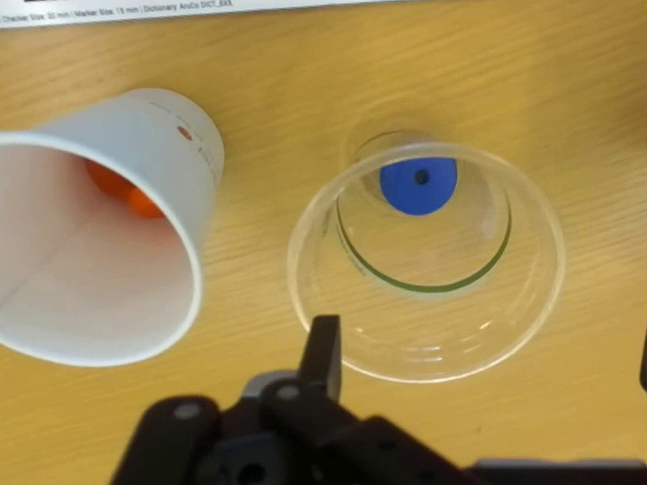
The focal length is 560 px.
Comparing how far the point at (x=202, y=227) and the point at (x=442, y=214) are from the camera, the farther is the point at (x=442, y=214).
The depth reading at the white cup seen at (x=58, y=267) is 24.4cm.
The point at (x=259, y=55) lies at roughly 26.4cm from the camera.
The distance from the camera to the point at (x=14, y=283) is 22.6cm.
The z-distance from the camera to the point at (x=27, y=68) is 27.5cm.
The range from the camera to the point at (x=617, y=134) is 26.9cm.
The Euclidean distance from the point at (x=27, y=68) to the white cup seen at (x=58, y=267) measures 9.7cm.
